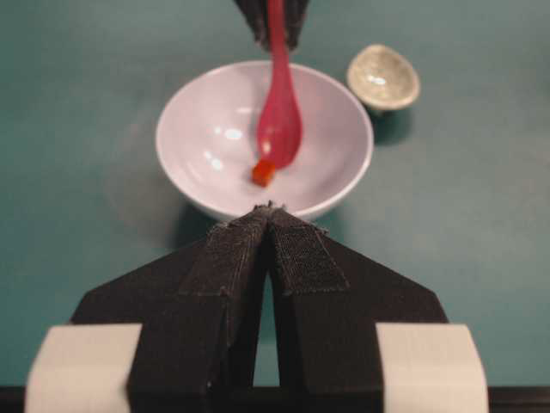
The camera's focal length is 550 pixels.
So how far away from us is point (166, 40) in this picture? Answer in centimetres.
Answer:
It's 33.5 centimetres away.
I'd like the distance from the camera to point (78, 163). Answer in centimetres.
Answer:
It's roughly 27.5 centimetres from the lens.
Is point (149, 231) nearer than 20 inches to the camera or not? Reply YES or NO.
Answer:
YES
